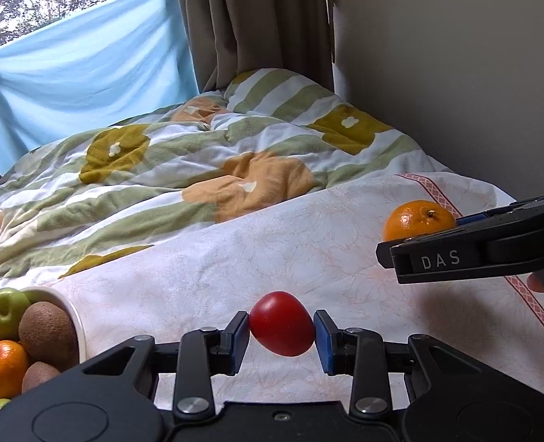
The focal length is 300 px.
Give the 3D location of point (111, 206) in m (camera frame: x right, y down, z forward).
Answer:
(-0.392, -0.043, 0.663)

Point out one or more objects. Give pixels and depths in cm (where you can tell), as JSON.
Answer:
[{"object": "small red tomato", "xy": [282, 328], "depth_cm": 13.2}, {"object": "white towel", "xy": [214, 269], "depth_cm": 26.8}, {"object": "green apple", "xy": [6, 311]}]

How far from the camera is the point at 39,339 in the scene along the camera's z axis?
17.8 cm

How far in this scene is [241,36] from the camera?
0.973 m

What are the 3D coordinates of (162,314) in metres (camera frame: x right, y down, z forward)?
(-0.094, 0.077, 0.235)

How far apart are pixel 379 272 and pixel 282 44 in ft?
4.023

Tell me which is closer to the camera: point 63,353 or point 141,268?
point 63,353

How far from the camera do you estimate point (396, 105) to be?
3.255 ft

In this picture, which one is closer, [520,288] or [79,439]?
[79,439]

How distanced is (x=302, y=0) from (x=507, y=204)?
1248mm

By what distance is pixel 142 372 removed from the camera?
74 millimetres

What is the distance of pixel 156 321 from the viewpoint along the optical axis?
23.0 cm

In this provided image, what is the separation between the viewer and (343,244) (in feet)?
0.906

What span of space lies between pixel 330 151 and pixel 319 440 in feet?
2.375

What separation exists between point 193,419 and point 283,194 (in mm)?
591

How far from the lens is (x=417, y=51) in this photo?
0.785 meters

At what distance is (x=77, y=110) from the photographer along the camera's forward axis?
1.138 meters

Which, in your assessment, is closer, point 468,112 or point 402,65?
point 468,112
